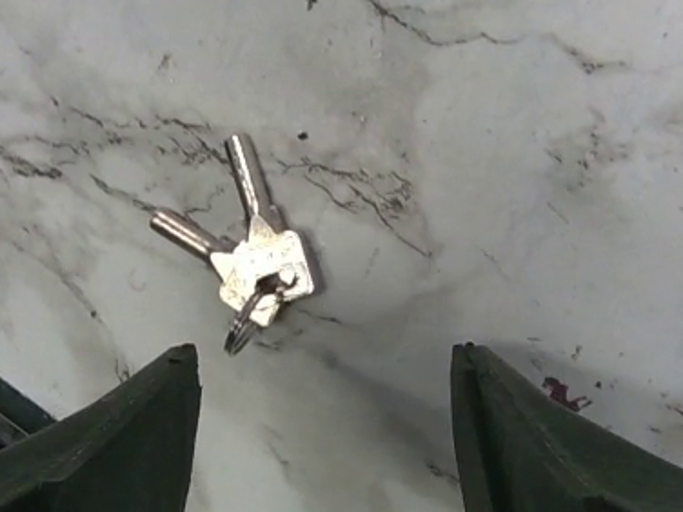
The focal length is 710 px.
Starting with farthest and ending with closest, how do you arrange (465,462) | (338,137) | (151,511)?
(338,137) → (465,462) → (151,511)

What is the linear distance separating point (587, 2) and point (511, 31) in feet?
0.050

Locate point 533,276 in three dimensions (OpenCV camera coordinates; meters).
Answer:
(0.041, 0.005, 0.151)

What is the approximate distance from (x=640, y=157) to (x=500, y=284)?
0.039m

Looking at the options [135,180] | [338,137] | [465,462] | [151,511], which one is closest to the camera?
[151,511]

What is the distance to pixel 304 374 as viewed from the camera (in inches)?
7.01

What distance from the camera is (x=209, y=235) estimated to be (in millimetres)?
179

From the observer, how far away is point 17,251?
20.4 centimetres

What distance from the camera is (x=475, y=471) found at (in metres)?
0.125

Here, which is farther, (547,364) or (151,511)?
(547,364)

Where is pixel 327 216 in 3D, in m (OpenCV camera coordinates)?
(-0.003, -0.009, 0.166)

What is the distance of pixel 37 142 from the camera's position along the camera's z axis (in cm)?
19.2

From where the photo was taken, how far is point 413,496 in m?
0.175

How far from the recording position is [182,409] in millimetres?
133

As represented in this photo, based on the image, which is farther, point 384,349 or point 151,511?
point 384,349

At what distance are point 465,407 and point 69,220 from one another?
0.120m

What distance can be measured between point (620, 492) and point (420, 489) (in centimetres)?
10.7

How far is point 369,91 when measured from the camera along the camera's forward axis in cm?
15.5

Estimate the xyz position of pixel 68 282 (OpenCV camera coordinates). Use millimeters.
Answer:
(-76, 7, 199)

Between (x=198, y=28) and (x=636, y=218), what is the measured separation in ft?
0.348

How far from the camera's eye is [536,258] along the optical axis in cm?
15.0

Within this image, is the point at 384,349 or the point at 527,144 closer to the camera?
the point at 527,144
